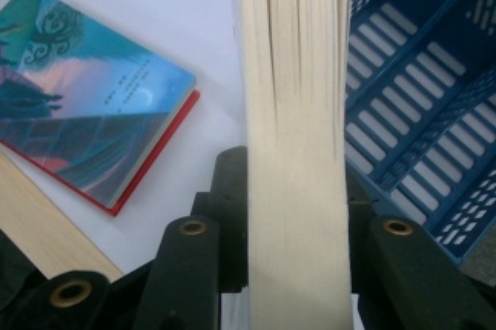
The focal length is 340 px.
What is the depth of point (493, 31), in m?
0.38
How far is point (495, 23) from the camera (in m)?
0.38
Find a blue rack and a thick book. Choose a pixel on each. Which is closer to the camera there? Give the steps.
Blue rack: pixel (458, 80), depth ≈ 42.8 cm
Thick book: pixel (62, 88), depth ≈ 36.3 cm
Comparison: 36.3 < 42.8
Answer: thick book
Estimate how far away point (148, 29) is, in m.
0.43
